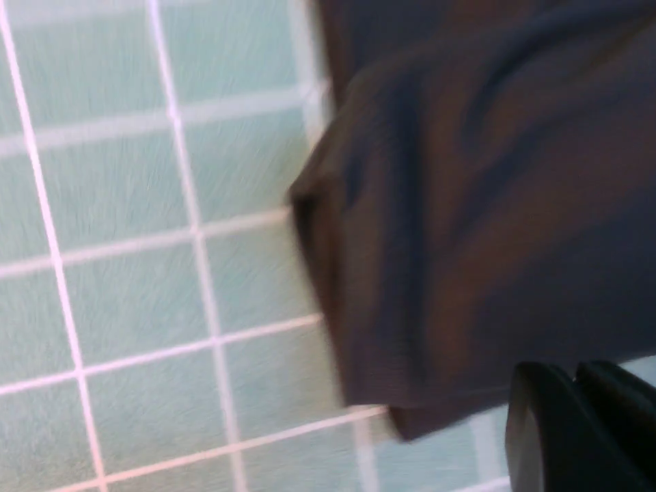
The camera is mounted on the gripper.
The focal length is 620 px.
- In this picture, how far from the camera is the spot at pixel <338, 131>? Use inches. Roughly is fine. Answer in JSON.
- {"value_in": 9}
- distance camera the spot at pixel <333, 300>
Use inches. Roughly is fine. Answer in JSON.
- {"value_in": 9}
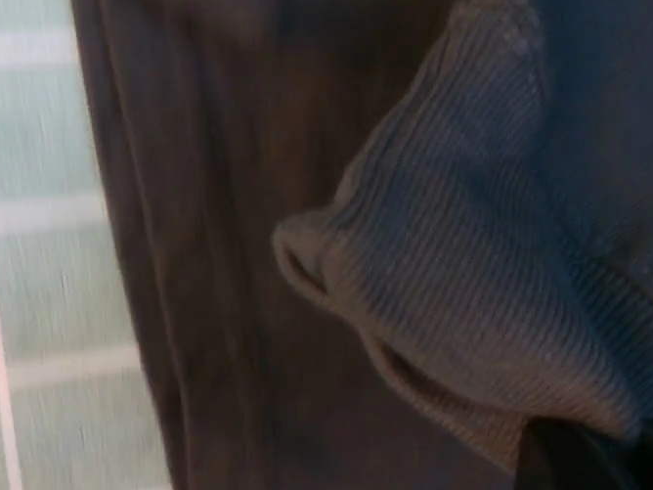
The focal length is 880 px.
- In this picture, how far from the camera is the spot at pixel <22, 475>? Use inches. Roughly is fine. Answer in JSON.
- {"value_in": 8}
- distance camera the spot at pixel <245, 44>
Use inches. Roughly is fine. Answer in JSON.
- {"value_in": 8}
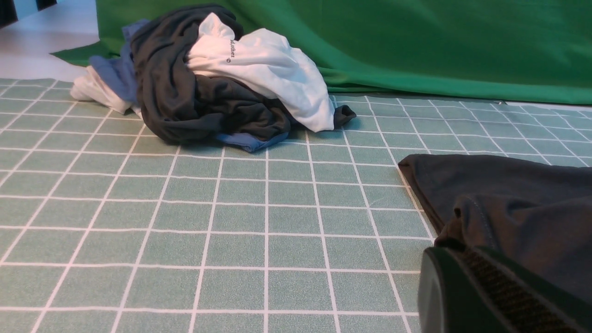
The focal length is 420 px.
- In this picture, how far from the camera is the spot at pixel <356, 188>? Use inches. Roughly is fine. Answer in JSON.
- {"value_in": 17}
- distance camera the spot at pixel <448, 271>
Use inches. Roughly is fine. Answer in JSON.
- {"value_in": 4}
